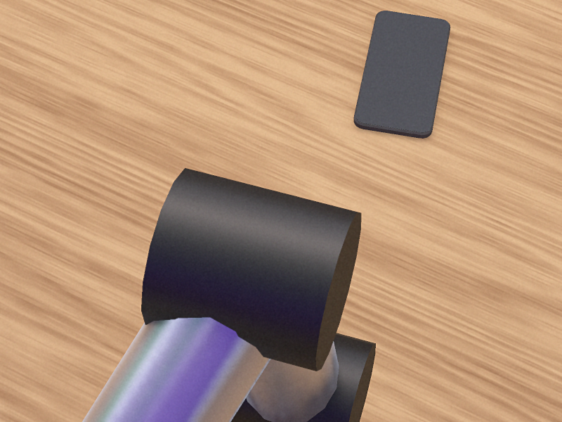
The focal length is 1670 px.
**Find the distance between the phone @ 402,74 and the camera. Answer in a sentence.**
The phone @ 402,74 sits about 5.4 ft away.

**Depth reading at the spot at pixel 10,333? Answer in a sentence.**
It's about 4.8 ft away.

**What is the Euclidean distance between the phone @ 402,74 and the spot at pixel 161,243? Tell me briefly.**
Around 2.6 ft, point to point.

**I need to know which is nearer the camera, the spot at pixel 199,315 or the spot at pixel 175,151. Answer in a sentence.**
The spot at pixel 199,315 is nearer.

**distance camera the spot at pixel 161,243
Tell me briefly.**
About 3.0 ft.

